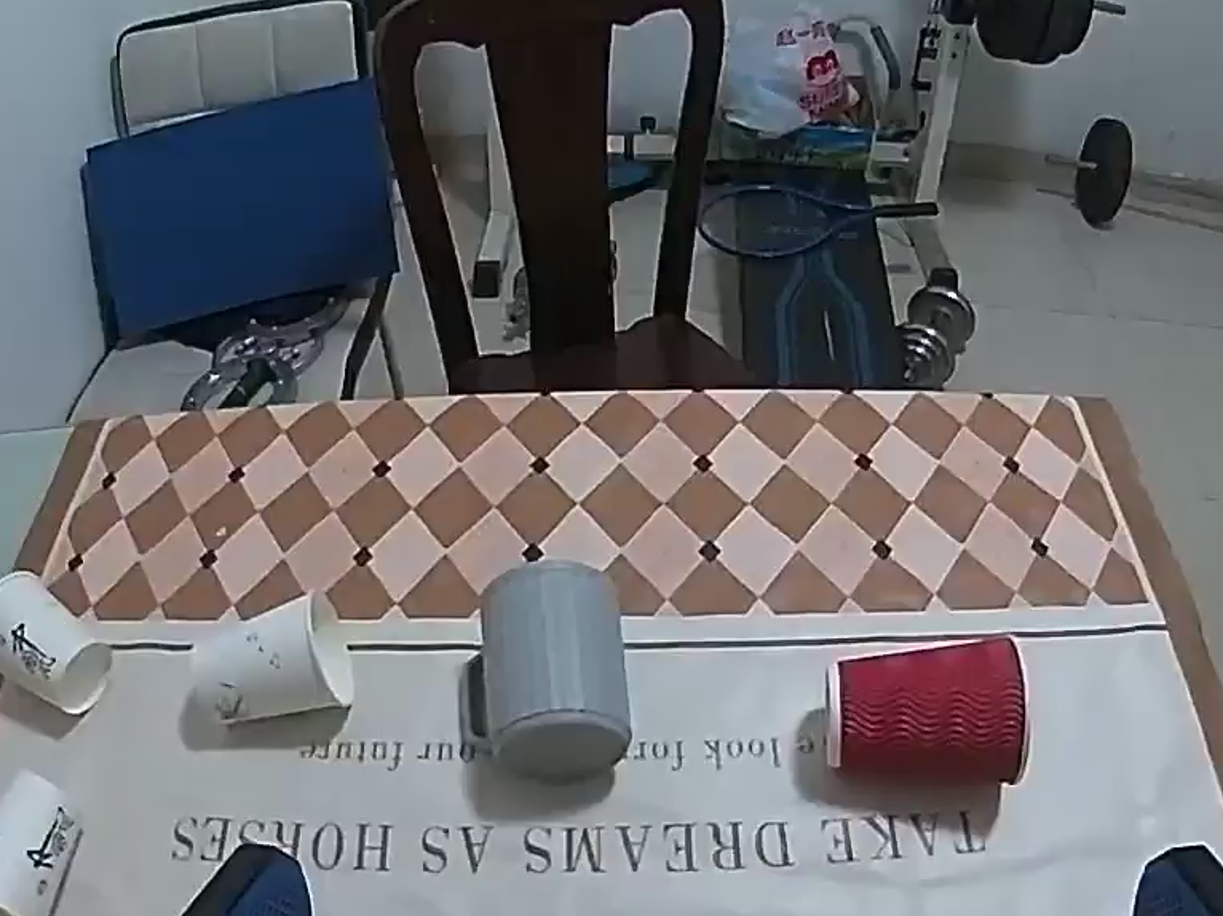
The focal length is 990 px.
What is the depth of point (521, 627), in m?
0.535
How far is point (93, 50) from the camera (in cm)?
105.8
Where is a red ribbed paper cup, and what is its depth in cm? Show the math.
Pixel: (928, 707)
Endpoints: (827, 713), (1029, 713)
Apparent size = 1029 - 827 = 202 px
Real size ≈ 11.1 cm
Distance = focal length × real size / apparent size = 990 × 11.1 / 202 = 54.4 cm
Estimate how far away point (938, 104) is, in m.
2.036
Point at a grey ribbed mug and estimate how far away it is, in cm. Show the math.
Pixel: (556, 666)
Endpoints: (550, 560), (550, 782)
Apparent size = 782 - 560 = 222 px
Real size ≈ 12.6 cm
Distance = focal length × real size / apparent size = 990 × 12.6 / 222 = 56.2 cm
